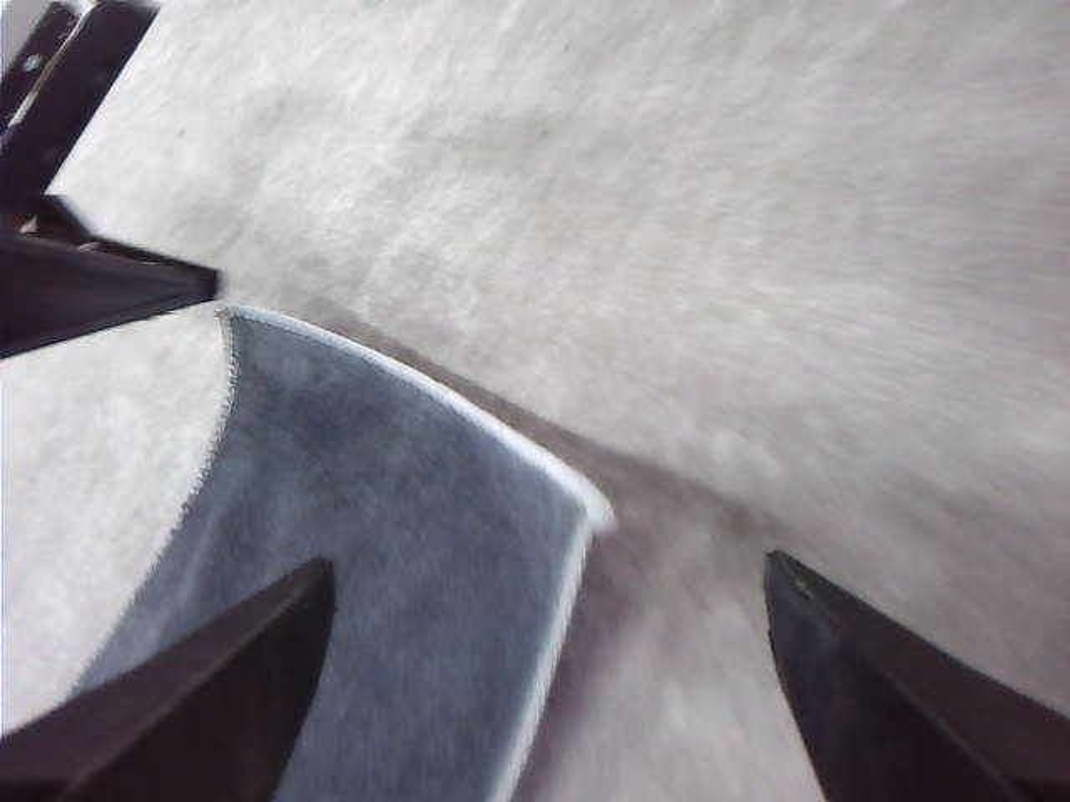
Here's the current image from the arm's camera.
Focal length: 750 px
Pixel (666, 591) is 0 cm above the work surface.
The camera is 18 cm above the work surface.
